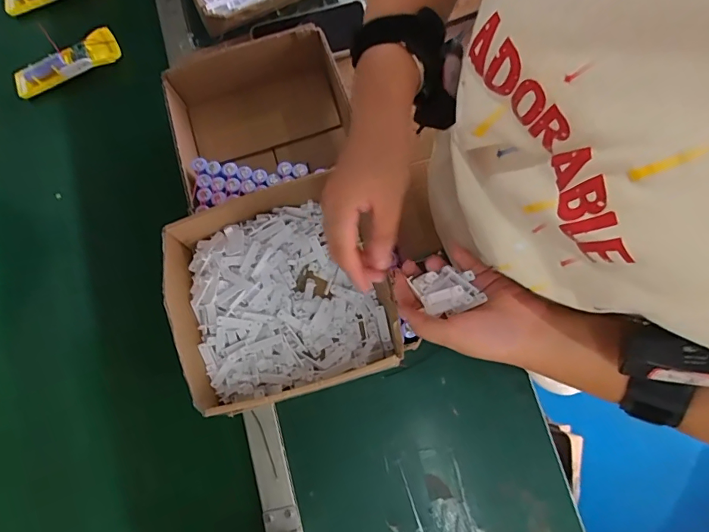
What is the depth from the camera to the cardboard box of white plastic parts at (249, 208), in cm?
45.7
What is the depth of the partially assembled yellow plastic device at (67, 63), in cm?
67.5
